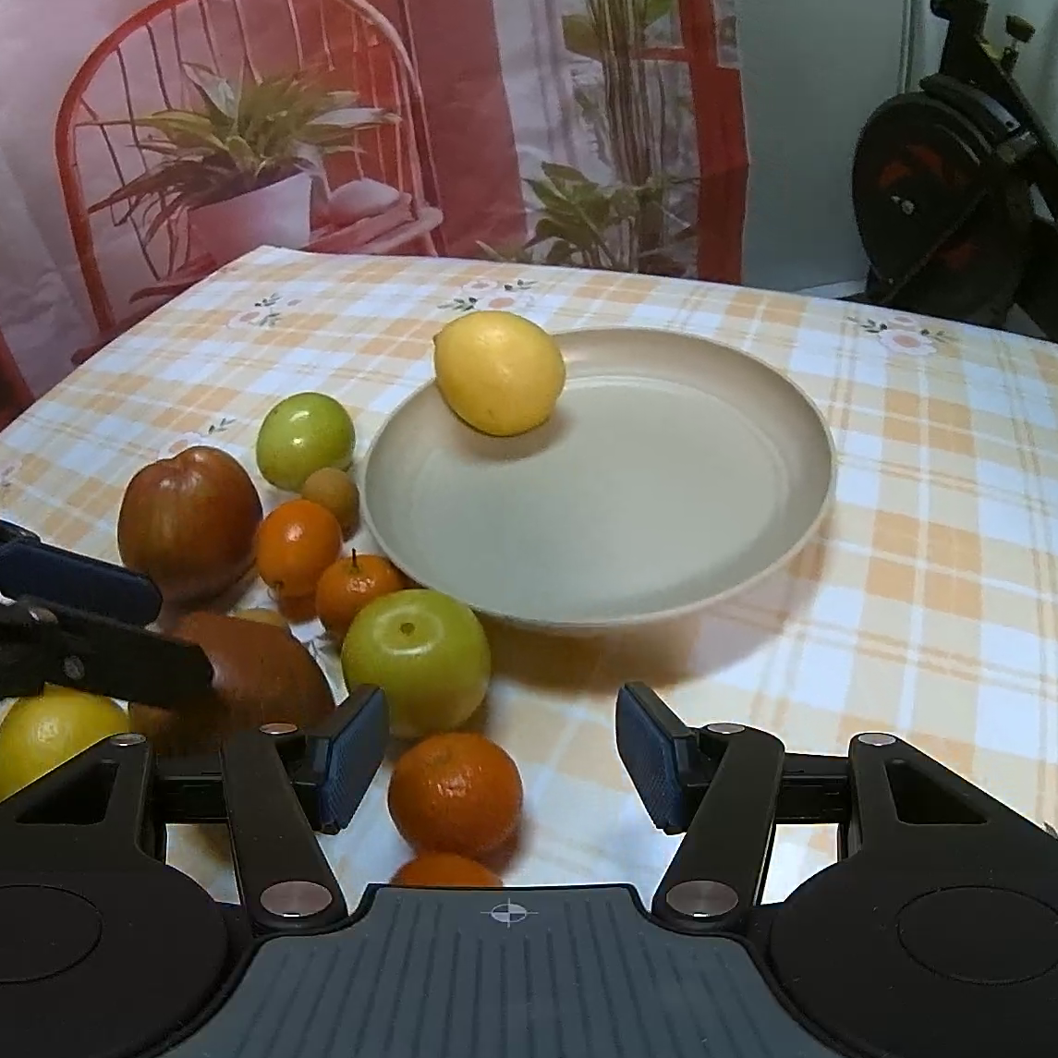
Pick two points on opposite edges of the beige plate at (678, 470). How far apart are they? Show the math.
Actual size ≈ 19.1 cm
Edge pixels: (363, 494), (834, 463)
Size in the image = sqrt((834 - 363)^2 + (494 - 463)^2) = 472 px
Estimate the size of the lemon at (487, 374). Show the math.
Actual size ≈ 5.9 cm
Edge pixels: (435, 374), (565, 374)
Size in the image = 565 - 435 = 130 px
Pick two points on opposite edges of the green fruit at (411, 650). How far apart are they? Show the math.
Actual size ≈ 4.6 cm
Edge pixels: (369, 604), (471, 714)
Size in the image = sqrt((471 - 369)^2 + (714 - 604)^2) = 150 px
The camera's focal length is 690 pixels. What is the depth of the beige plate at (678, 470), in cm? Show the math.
Depth = focal length * actual size / size in the image = 690 * 19.1 / 472 = 27.9 cm
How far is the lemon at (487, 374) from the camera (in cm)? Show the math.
Depth = focal length * actual size / size in the image = 690 * 5.9 / 130 = 31.3 cm
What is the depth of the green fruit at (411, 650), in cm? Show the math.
Depth = focal length * actual size / size in the image = 690 * 4.6 / 150 = 21.2 cm
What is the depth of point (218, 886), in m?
0.185
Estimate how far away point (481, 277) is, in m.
0.494
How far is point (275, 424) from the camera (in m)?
0.304
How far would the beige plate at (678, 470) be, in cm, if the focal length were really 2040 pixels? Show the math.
Depth = focal length * actual size / size in the image = 2040 * 19.1 / 472 = 82.6 cm
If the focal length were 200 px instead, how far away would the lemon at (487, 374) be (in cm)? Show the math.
Depth = focal length * actual size / size in the image = 200 * 5.9 / 130 = 9.1 cm
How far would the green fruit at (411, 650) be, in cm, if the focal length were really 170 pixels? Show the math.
Depth = focal length * actual size / size in the image = 170 * 4.6 / 150 = 5.2 cm
